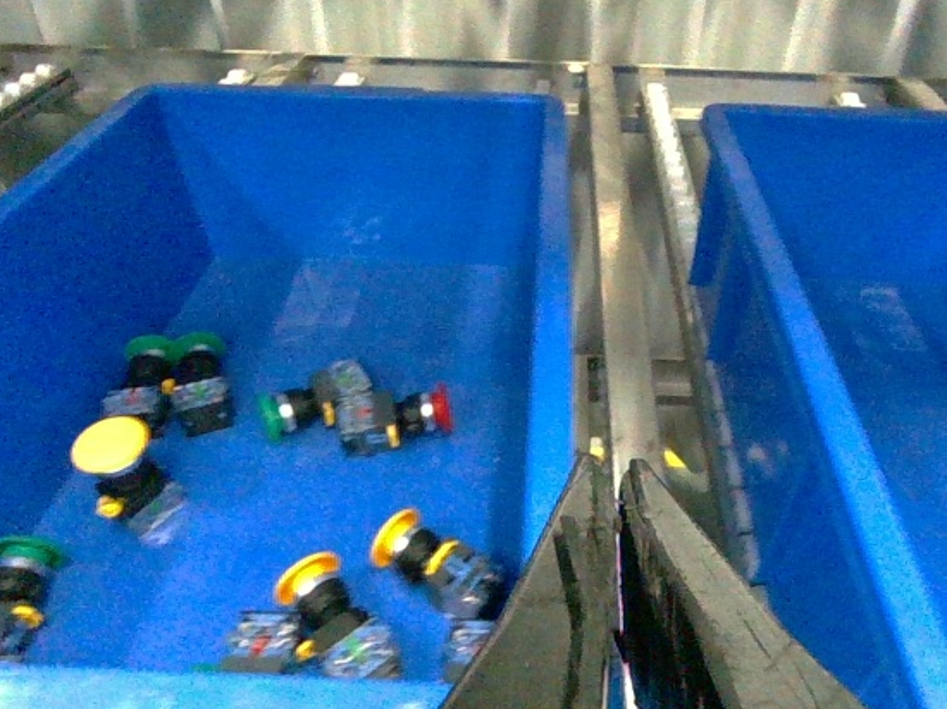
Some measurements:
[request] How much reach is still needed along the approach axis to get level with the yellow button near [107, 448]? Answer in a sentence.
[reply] In the gripper's forward direction, the gap from the tips to the yellow button near [107, 448] measures 24.8 cm.
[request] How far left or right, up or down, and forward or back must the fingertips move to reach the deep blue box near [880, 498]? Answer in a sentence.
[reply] Seen from the gripper's frame, the fingertips reach the deep blue box near [880, 498] by moving 12.9 cm to the right, 13.0 cm down and 12.9 cm forward.
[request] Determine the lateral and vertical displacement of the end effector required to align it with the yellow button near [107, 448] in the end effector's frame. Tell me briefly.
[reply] Move 27.6 cm to the left and 20.3 cm down.
